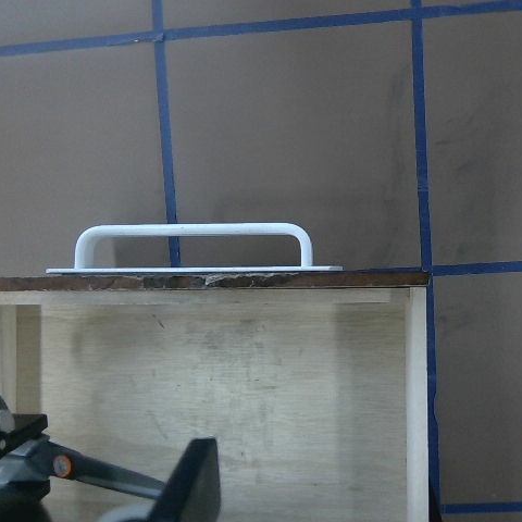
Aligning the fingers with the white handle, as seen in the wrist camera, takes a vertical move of 56 millimetres up.
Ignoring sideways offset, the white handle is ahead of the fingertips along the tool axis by 198 millimetres.
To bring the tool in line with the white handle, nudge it left.
